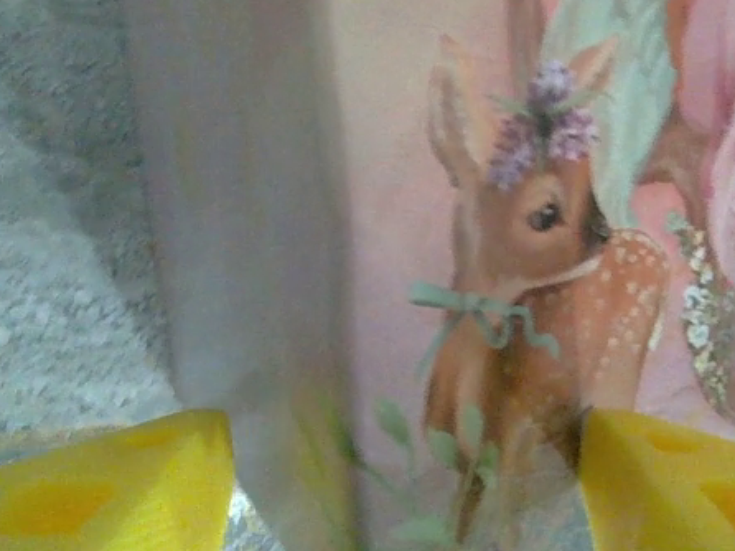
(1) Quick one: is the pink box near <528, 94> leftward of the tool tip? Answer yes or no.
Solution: No
